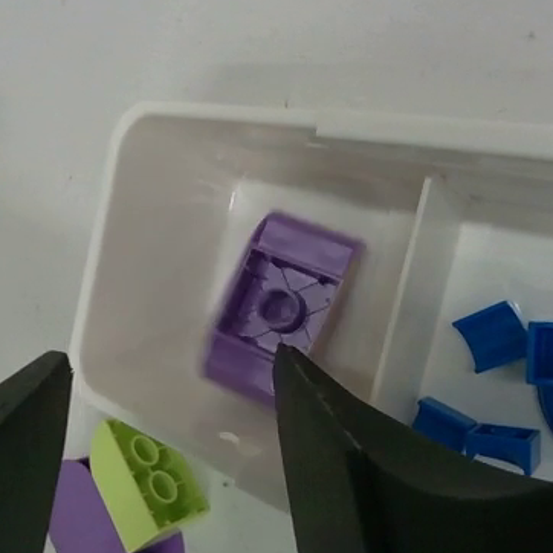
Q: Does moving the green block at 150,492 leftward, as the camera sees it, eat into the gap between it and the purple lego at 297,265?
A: no
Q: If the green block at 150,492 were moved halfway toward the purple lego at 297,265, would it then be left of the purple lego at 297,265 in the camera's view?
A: yes
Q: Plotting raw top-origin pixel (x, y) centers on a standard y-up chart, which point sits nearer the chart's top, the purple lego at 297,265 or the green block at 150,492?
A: the green block
